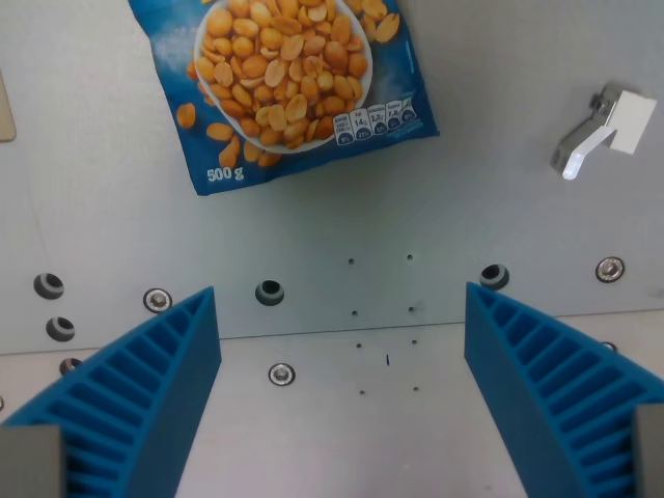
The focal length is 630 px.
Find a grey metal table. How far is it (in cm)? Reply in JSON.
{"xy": [499, 186], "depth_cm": 33.4}
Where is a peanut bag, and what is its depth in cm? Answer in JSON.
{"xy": [285, 83], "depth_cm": 29.6}
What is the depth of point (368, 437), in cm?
40.3
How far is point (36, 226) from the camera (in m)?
0.34
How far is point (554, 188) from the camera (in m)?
0.33
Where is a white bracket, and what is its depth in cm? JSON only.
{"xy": [602, 130], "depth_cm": 30.3}
